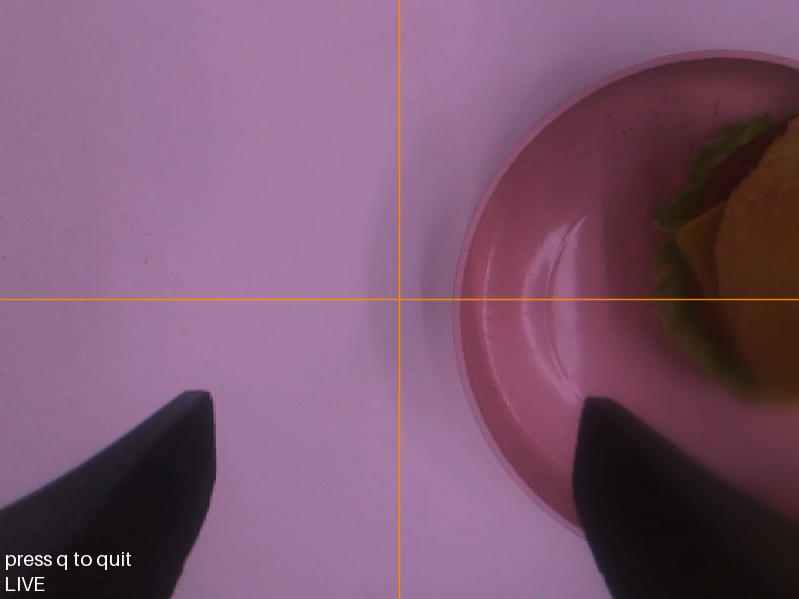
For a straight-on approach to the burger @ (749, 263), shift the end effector 10.8 cm right and 0.8 cm up.
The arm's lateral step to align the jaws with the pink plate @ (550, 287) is 6.6 cm right.
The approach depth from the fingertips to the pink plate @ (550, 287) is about 14.1 cm.
